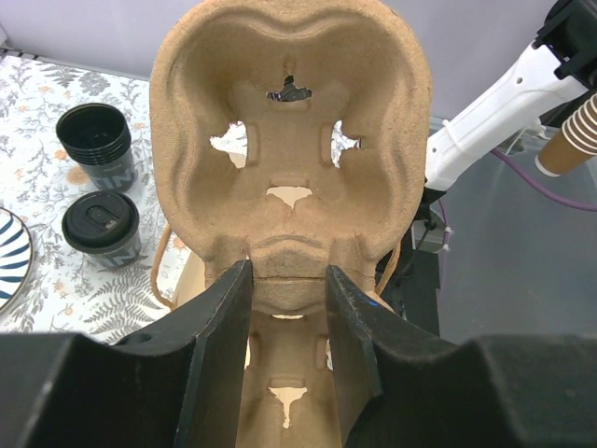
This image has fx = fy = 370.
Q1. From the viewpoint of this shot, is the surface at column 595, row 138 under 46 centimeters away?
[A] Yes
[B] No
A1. [B]

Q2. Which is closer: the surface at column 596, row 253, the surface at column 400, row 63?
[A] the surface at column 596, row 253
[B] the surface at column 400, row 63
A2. [B]

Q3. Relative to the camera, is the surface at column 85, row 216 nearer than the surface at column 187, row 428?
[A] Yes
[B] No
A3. [B]

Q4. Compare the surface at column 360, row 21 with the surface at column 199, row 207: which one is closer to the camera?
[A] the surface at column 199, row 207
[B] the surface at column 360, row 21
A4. [B]

